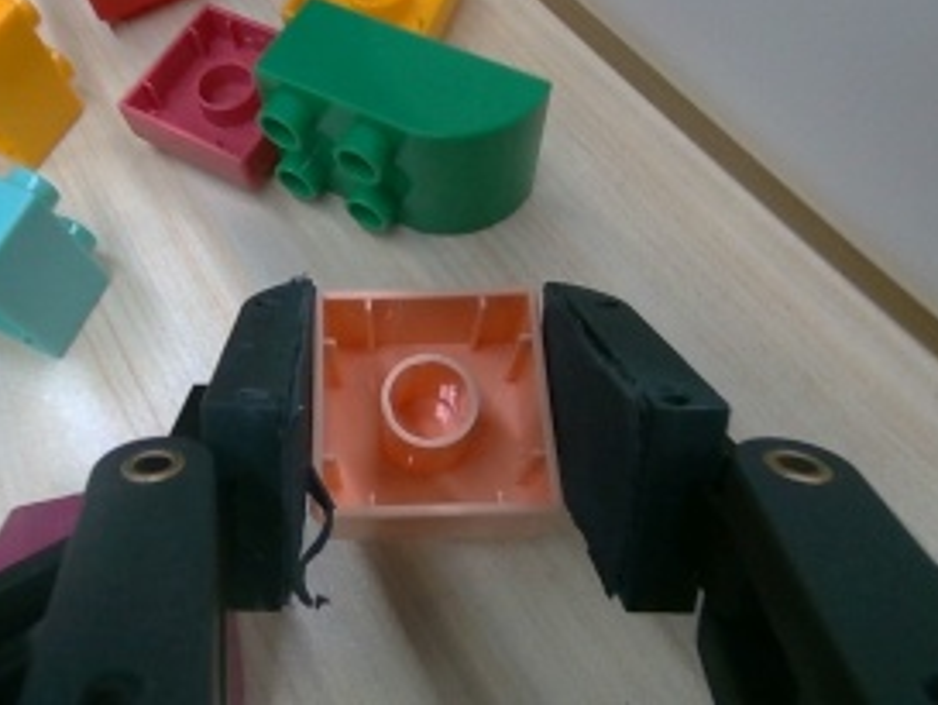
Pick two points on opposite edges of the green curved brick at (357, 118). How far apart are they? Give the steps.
Real span ≈ 5.2 cm
Edges: (258, 83), (530, 180)
Apparent span = √((530 - 258)² + (180 - 83)²) = 289 px
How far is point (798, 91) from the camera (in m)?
0.119
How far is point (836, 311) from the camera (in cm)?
13.2
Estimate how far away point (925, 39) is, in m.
0.096
